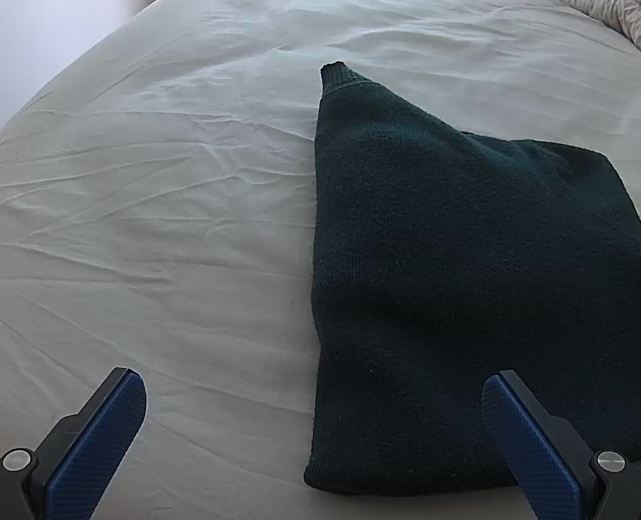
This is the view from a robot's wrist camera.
depth reading for the white bed sheet at (126, 199): 298 mm
further back: pixel (290, 411) or pixel (158, 230): Pixel (158, 230)
pixel (506, 411) vs pixel (639, 317) nearer: Pixel (506, 411)
distance from camera to the dark green knit sweater at (486, 285): 204 mm
pixel (372, 285) depth (from camera): 214 mm
range the dark green knit sweater at (486, 285) to pixel (372, 285): 60 mm
